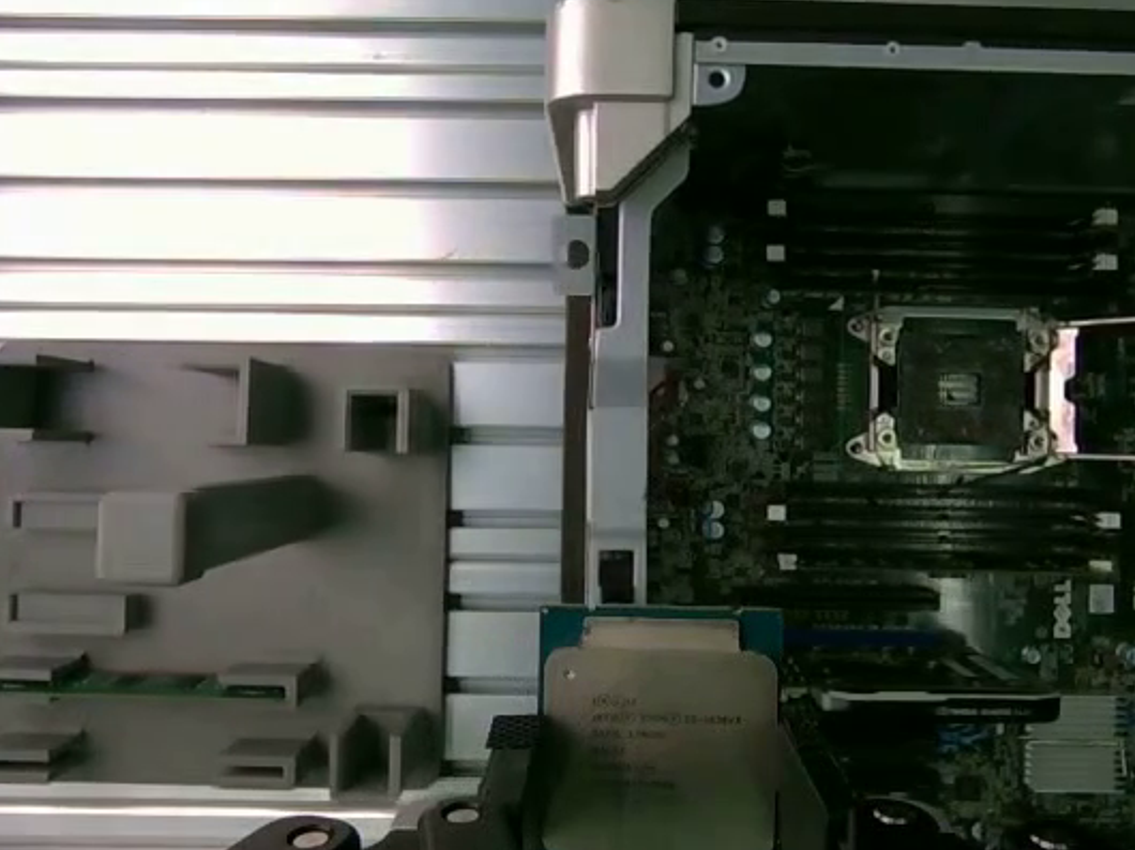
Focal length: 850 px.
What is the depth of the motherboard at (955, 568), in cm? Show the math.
Actual size ≈ 28.1 cm
Edge pixels: (946, 813), (971, 199)
Size in the image = √((971 − 946)² + (813 − 199)²) = 615 px
Distance from the camera = focal length × actual size ÷ size in the image = 850 × 28.1 ÷ 615 = 38.8 cm
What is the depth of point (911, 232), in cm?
38.9
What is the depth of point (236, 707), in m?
0.397
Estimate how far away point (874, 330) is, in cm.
38.7
